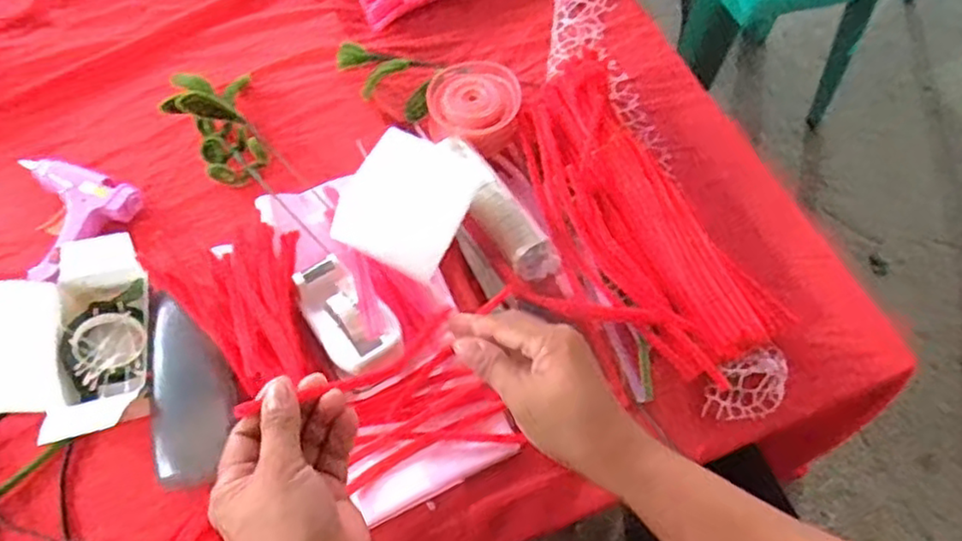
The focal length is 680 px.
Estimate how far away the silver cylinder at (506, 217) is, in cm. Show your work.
Opposite edges: (442, 140), (549, 275)
Actual size ≈ 14.7 cm
Apparent size = √((549 - 442)² + (275 - 140)²) = 172 px
Depth = focal length × actual size / apparent size = 680 × 14.7 / 172 = 58.1 cm
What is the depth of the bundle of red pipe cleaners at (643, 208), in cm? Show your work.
Opposite edges: (524, 118), (724, 387)
Actual size ≈ 27.9 cm
Apparent size = √((724 - 524)² + (387 - 118)²) = 335 px
Depth = focal length × actual size / apparent size = 680 × 27.9 / 335 = 56.6 cm
